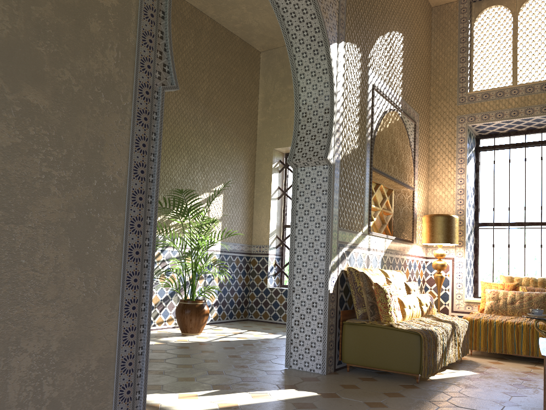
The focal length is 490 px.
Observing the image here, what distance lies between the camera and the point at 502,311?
957cm

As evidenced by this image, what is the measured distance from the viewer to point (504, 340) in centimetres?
898

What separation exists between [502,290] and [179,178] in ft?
24.9

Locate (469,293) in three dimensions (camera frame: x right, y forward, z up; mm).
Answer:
(4519, 11111, -2022)

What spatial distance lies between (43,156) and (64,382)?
1.67 metres

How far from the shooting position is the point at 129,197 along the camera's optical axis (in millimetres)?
4160

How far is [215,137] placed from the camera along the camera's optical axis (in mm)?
12992

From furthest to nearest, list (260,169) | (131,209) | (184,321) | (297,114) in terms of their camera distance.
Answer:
1. (260,169)
2. (184,321)
3. (297,114)
4. (131,209)

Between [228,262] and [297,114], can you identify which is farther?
[228,262]

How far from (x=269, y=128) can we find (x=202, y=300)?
5.80m

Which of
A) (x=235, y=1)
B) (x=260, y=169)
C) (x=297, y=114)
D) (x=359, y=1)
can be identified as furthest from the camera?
(x=260, y=169)

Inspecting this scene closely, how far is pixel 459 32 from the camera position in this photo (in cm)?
1165

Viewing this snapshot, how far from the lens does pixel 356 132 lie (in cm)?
818

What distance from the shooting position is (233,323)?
12.9 m

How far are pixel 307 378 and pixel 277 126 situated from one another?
8.88 m

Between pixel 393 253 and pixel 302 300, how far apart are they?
9.47 feet

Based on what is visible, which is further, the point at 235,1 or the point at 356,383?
the point at 235,1

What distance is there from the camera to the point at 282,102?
1424 cm

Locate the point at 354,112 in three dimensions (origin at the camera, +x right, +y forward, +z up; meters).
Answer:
(1.33, 8.09, 1.51)

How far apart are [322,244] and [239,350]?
9.47 ft

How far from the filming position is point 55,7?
12.1 feet

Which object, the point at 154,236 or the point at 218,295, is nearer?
the point at 154,236

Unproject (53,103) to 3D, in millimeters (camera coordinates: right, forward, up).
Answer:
(-1616, 3618, 740)
